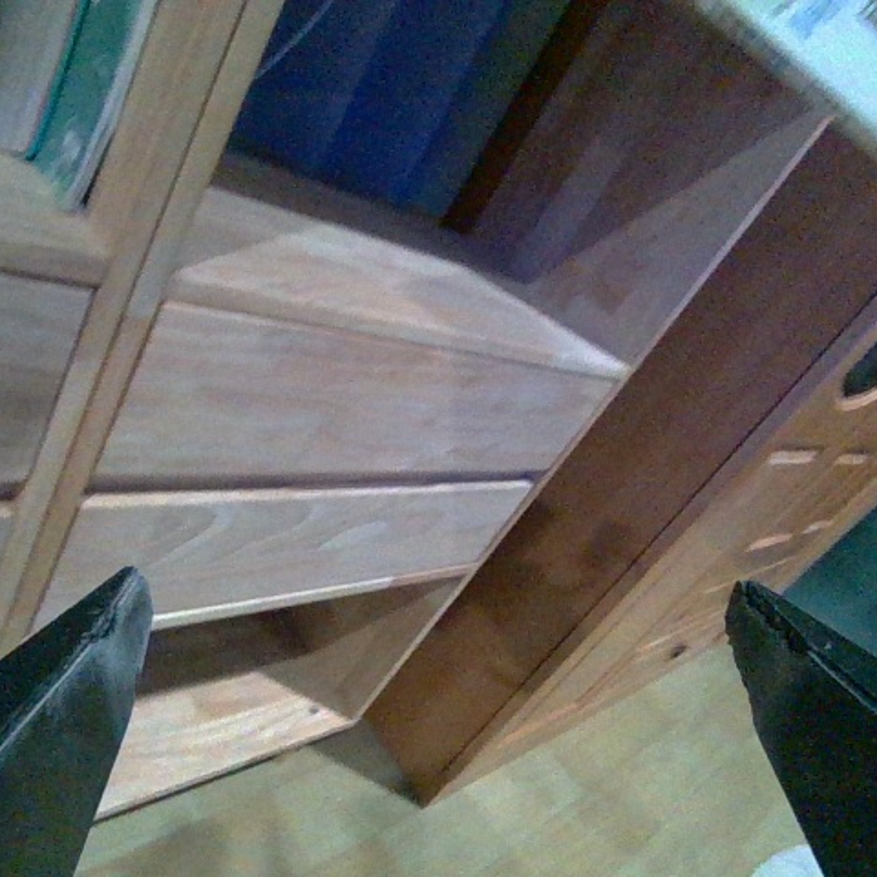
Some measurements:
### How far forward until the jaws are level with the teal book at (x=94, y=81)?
Approximately 289 mm

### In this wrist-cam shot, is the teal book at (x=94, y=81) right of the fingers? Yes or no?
No

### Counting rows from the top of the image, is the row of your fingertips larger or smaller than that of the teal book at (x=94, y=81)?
Larger

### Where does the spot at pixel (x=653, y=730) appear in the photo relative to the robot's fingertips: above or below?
Below

